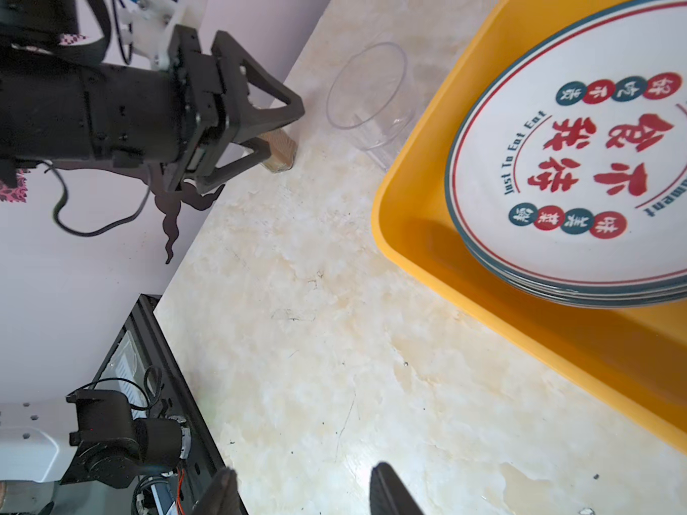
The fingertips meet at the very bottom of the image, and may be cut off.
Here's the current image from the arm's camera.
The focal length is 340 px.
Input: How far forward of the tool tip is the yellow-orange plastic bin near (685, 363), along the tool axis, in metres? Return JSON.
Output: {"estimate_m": 0.097}
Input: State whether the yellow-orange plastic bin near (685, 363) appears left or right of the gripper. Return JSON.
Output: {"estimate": "right"}
